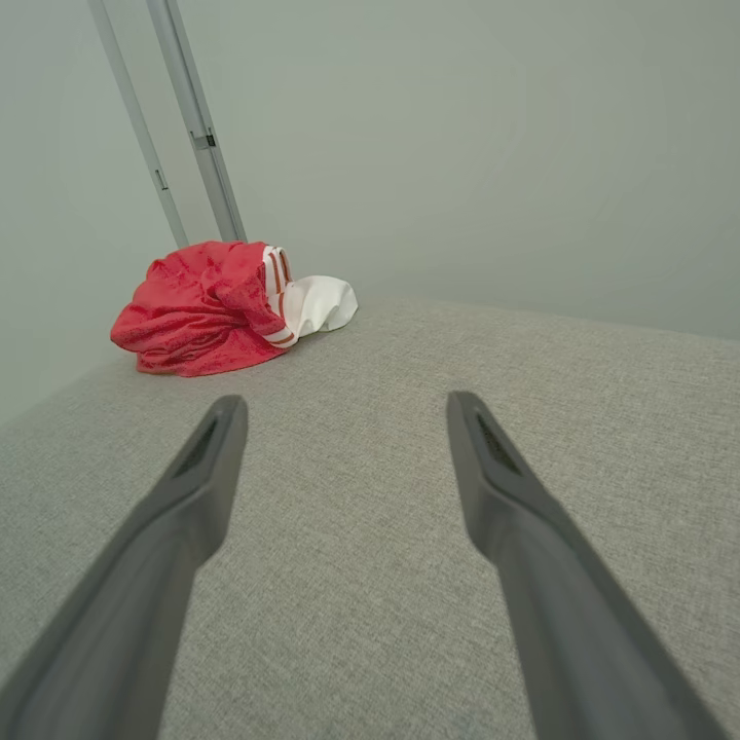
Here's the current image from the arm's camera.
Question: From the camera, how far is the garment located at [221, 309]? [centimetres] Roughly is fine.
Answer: 42 centimetres or so.

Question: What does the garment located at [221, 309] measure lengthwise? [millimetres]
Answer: I make the garment located at [221, 309] about 202 millimetres.

